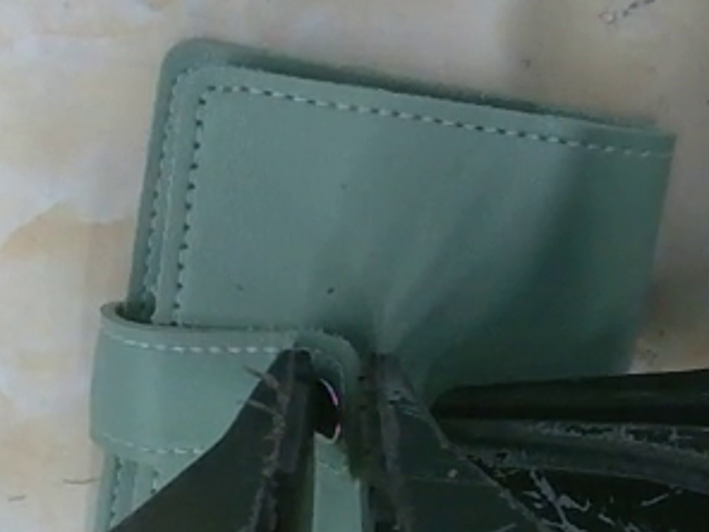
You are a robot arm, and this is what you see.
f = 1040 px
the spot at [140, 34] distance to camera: 15.6 cm
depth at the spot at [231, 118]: 15.4 cm
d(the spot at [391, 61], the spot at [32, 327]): 7.1 cm
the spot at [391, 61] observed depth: 16.0 cm
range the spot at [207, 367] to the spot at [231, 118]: 3.8 cm
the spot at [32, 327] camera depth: 16.5 cm
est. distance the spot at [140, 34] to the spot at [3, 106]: 2.4 cm
